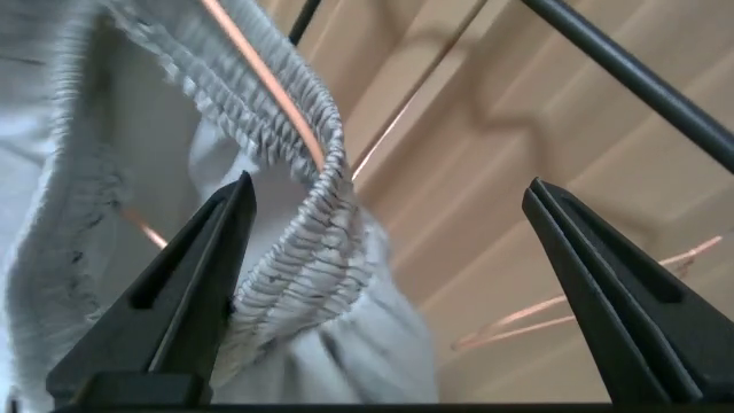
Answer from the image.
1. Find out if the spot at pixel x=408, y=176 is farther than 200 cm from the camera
Nope
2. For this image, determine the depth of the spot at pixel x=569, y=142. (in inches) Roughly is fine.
It's 22 in away.
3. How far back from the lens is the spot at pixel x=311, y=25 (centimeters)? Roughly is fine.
Depth: 78 cm.
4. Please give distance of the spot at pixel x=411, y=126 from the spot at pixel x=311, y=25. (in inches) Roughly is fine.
Best guess: 13 in.
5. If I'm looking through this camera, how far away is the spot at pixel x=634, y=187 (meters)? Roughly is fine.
Looks like 0.51 m.
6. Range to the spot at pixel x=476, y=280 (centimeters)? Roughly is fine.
70 cm.
